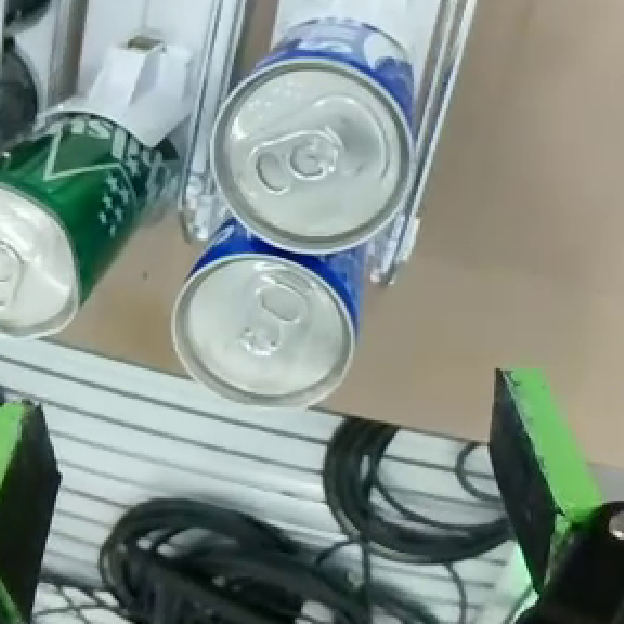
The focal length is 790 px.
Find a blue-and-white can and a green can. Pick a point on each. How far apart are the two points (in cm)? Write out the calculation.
Blue-and-white can: at (267, 317), depth ≈ 21.3 cm
Green can: at (31, 232), depth ≈ 21.1 cm
Offset in the image plane ≈ 7.0 cm
Depth offset = 21.3 − 21.1 = 0.2 cm
Total distance = √(offset in the image plane² + depth offset²) = √(7.0² + 0.2²) = 7.0 cm
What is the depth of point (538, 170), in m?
0.334
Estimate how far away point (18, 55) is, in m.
0.326
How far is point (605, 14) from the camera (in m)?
0.307
